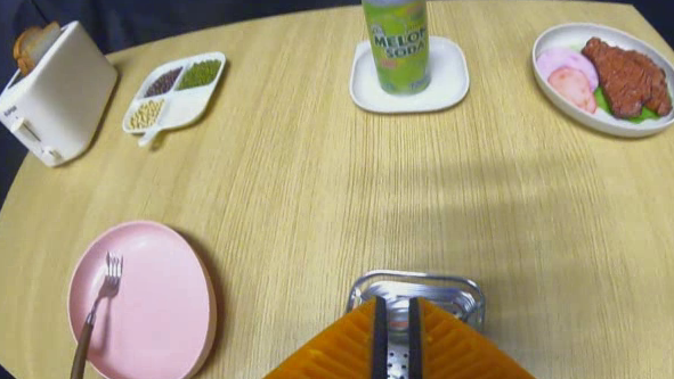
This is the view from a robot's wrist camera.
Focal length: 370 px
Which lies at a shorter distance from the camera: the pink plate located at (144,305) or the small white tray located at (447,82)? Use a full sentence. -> Comparing how far the pink plate located at (144,305) and the small white tray located at (447,82) are from the camera, the nearer is the pink plate.
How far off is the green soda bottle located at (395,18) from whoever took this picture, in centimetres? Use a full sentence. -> The green soda bottle located at (395,18) appears at a camera distance of 30.7 centimetres.
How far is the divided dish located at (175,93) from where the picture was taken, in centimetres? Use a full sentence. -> Seen from the camera, the divided dish located at (175,93) lies at a depth of 51.5 centimetres.
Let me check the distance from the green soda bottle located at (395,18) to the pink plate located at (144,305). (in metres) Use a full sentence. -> As the crow flies, the green soda bottle located at (395,18) to the pink plate located at (144,305) is 0.414 metres.
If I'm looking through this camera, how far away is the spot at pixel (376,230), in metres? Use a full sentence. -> The range from the camera to the spot at pixel (376,230) is 0.333 metres.
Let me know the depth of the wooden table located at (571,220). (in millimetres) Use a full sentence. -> The estimated depth of the wooden table located at (571,220) from the camera is 285 millimetres.
